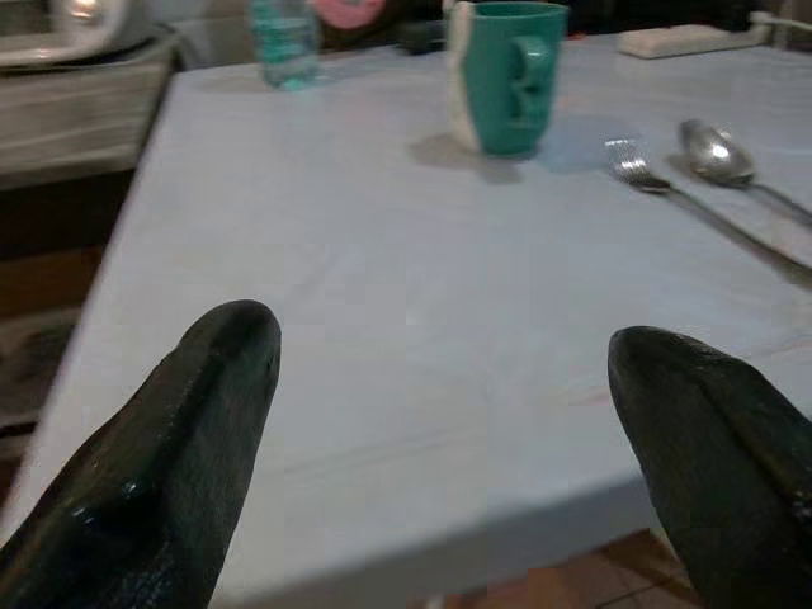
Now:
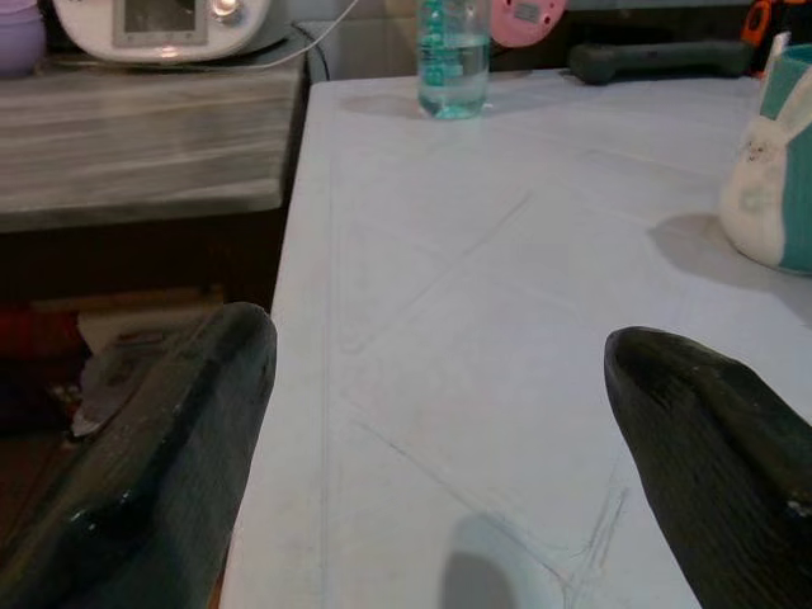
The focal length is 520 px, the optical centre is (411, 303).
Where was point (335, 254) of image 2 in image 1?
[175, 183]
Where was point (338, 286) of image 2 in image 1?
[174, 200]
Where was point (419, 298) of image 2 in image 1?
[232, 200]
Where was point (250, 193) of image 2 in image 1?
[112, 155]
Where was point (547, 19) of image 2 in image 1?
[371, 4]
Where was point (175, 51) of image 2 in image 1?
[42, 53]
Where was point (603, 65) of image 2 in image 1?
[419, 37]
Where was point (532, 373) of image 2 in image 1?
[297, 227]
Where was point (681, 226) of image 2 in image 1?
[435, 140]
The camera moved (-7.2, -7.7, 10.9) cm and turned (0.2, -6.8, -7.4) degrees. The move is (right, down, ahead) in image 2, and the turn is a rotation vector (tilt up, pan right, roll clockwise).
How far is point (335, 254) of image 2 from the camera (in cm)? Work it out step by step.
Same point in image 1: (175, 183)
Lens distortion: small
With the camera's turn undone = (175, 183) rotated by (-0.2, 6.8, 7.4) degrees = (262, 166)
Shift in y = 166 - 254 = -88 px
Pixels from centre = 166 - 303 = -137 px
Depth = (focal length * move down - pixels from centre * move ahead) / shift = (520 * (-7.7) - (-137) * 10.9) / (-88) = (-4004 - (-1493.3)) / (-88) = -2510.7 / (-88) = 28.5 cm
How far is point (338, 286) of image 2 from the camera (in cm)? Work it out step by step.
Same point in image 1: (174, 200)
Lens distortion: small
With the camera's turn undone = (174, 200) rotated by (-0.2, 6.8, 7.4) degrees = (259, 182)
Shift in y = 182 - 286 = -104 px
Pixels from centre = 182 - 303 = -121 px
Depth = (focal length * move down - pixels from centre * move ahead) / shift = (520 * (-7.7) - (-121) * 10.9) / (-104) = (-4004 - (-1318.9)) / (-104) = -2685.1 / (-104) = 25.8 cm
